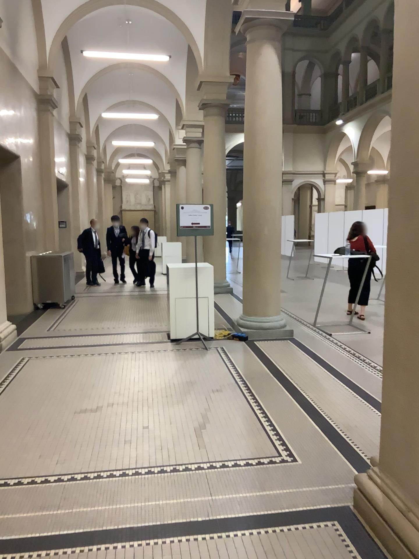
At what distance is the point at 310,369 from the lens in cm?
486

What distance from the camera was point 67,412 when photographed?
3.81 meters

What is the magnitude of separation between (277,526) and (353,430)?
1.29m

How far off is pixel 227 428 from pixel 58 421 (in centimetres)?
132

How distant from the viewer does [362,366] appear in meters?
4.87

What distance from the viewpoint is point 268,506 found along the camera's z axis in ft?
8.37

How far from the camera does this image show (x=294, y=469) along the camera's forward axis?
292cm

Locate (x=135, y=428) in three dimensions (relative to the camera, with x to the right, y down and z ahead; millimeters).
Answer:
(-556, 1173, 3523)

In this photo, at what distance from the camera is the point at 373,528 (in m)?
2.31

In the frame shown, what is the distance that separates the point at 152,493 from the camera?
268 cm

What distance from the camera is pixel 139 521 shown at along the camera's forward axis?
2.44 metres

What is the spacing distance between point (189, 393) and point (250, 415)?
2.36ft

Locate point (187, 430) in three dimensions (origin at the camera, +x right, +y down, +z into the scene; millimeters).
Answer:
(-157, 1176, 3484)

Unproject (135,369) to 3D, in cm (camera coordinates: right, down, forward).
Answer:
(-78, 102, 495)

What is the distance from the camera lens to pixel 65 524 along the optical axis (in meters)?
2.42
